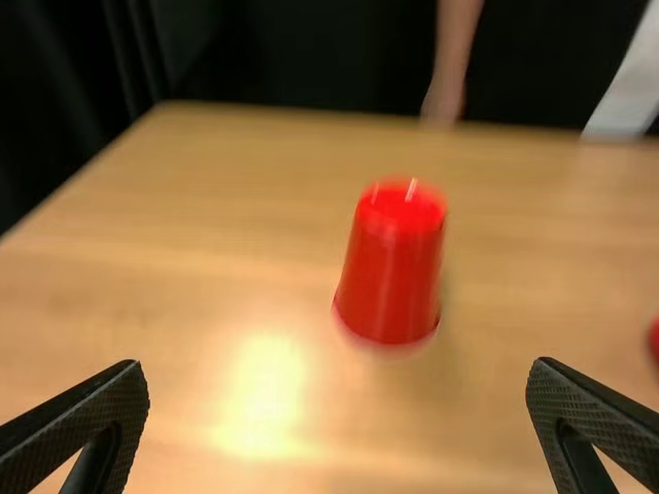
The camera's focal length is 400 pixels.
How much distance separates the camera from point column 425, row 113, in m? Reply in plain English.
Maybe 0.685 metres.

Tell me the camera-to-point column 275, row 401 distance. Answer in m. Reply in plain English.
Maybe 0.292 metres.

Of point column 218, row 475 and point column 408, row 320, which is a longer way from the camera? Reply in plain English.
I think point column 408, row 320.

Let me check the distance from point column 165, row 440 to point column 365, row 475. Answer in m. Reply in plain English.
Looks like 0.136 metres.

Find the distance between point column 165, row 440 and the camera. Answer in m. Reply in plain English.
Approximately 0.270 metres.

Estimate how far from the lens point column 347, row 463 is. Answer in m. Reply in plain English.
Around 0.261 metres.

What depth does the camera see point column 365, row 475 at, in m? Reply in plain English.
It's about 0.256 metres away.

